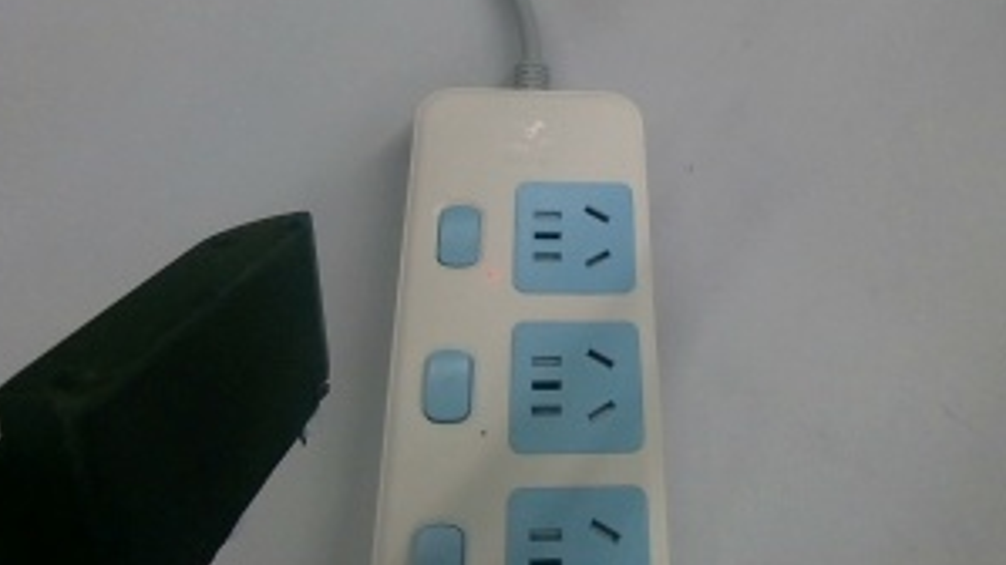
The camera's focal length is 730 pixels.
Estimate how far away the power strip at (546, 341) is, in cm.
19.4
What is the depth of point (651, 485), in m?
0.183
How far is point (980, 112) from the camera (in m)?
0.278
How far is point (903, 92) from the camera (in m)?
0.278
